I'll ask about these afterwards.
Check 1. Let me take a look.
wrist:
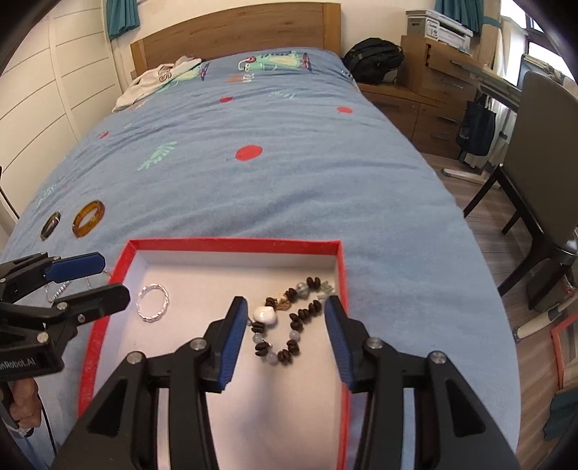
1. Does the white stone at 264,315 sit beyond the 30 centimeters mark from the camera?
No
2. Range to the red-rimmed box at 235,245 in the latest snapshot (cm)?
17.5 centimeters
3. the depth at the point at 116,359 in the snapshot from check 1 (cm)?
14.2 centimeters
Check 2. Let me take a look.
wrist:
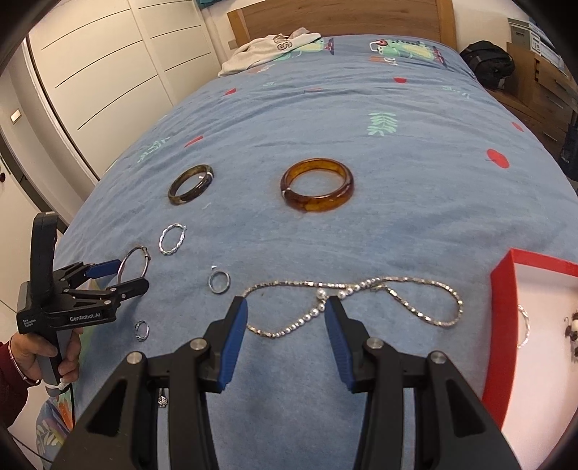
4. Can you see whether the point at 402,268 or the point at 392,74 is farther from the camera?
The point at 392,74
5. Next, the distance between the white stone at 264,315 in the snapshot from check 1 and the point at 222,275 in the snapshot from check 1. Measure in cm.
6.0 centimeters
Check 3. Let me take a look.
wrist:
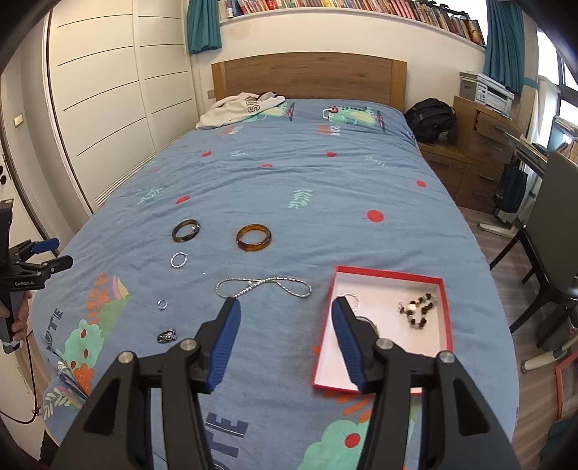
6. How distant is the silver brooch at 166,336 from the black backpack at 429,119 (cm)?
175.5 centimeters
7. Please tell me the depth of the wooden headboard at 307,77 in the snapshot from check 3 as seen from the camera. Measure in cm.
133.9 centimeters
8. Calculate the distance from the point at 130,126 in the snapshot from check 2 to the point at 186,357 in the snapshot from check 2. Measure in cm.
135.9 centimeters
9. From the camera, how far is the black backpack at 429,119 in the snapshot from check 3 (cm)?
111.1 centimeters
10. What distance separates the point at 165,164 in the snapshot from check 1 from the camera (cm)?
33.7 centimeters
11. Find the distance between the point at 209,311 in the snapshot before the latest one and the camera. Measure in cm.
17.2 centimeters
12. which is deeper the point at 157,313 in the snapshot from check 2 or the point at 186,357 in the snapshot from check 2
The point at 157,313 in the snapshot from check 2
